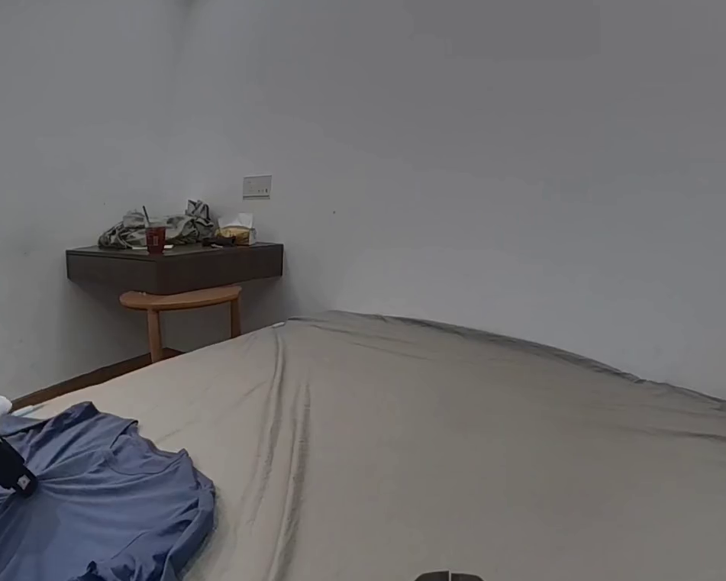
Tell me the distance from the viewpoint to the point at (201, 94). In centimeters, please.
about 208.6cm
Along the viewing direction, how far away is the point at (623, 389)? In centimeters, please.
about 101.4cm
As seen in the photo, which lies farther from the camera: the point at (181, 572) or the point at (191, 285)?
the point at (191, 285)
